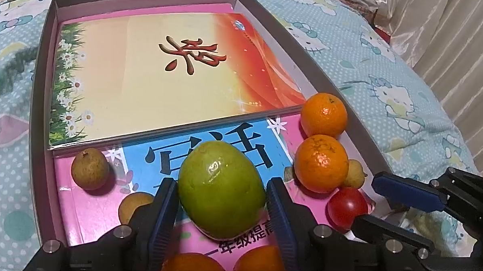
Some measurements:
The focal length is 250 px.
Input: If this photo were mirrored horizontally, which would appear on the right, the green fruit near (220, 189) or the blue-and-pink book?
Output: the blue-and-pink book
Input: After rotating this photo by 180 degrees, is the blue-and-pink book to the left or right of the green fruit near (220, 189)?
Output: right
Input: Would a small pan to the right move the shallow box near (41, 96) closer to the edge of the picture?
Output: yes
